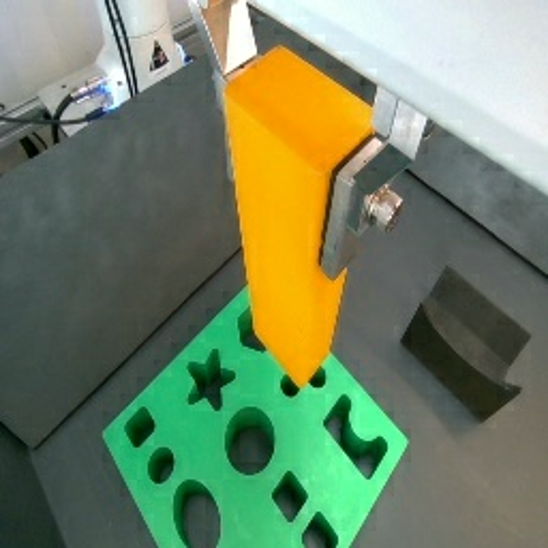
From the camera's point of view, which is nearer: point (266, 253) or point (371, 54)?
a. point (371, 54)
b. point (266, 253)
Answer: a.
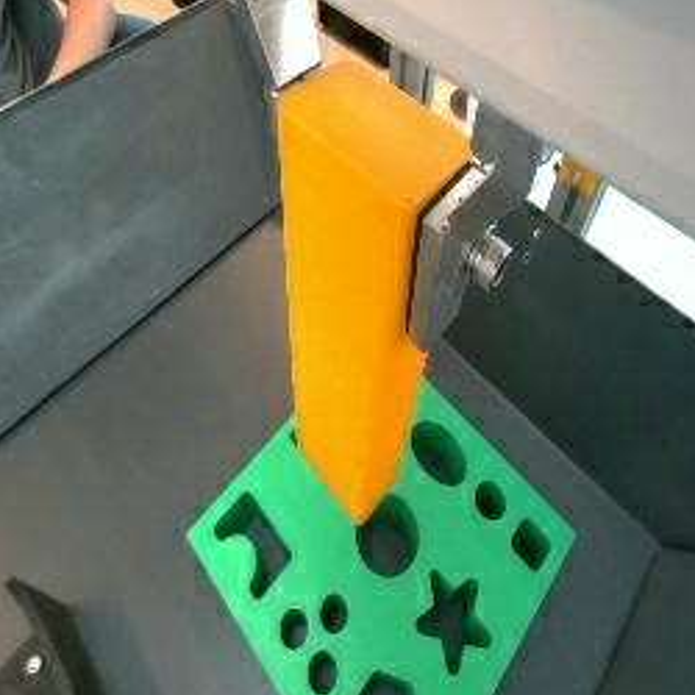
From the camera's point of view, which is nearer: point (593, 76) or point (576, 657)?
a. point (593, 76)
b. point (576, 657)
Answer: a.
